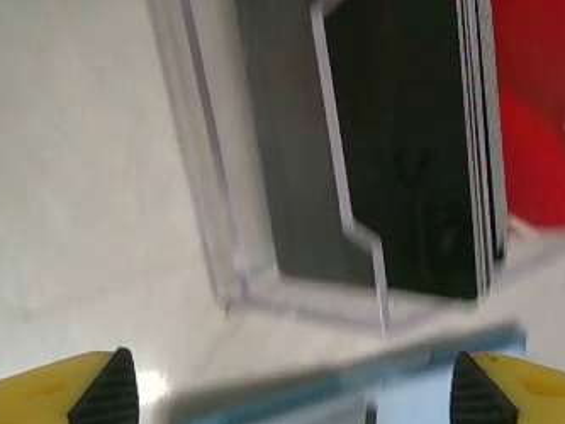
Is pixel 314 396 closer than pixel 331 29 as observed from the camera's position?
No

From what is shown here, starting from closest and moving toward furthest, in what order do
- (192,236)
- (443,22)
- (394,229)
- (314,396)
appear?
(443,22), (394,229), (192,236), (314,396)

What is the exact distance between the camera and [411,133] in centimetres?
14.1

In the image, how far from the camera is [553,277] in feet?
0.927

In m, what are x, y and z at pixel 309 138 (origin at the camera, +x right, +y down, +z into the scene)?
(0.006, -0.018, 0.157)

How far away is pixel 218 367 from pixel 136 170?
0.061 metres

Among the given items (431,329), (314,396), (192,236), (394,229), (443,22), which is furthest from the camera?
(431,329)

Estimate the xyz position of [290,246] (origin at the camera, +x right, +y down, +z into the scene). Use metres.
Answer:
(0.002, 0.009, 0.174)

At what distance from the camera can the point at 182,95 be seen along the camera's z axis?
0.526ft

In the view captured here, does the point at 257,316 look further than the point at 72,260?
Yes

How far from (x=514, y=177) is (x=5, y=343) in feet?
0.407

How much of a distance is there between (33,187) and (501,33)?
0.365 feet

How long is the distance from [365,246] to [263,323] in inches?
1.92

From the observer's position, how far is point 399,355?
9.10 inches

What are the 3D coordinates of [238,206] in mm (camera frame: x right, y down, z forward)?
(-12, -2, 178)

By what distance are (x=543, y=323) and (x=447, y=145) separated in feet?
0.572

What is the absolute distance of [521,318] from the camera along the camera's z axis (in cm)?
27.4

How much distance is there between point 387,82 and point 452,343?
0.138 metres

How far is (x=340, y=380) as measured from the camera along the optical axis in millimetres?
215

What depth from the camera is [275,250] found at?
0.596 ft

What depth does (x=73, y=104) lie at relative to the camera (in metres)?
0.145

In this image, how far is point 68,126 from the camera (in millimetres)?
146

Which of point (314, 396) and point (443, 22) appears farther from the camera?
point (314, 396)
